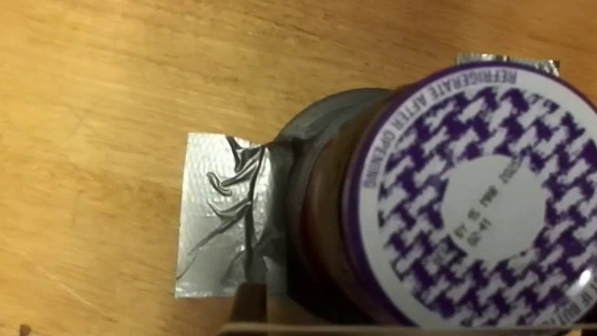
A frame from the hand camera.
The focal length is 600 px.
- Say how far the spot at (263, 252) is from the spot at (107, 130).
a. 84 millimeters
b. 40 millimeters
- a
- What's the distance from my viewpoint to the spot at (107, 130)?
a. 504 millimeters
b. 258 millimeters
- b
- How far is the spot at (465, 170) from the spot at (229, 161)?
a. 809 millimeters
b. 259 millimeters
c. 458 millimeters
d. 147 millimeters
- d
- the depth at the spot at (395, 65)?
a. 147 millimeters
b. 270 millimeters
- b
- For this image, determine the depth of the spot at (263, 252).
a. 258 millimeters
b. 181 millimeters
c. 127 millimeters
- a
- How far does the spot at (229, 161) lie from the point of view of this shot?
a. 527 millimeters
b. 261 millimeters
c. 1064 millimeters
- b
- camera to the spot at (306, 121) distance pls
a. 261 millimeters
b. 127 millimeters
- a
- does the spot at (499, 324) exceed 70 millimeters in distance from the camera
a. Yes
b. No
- a
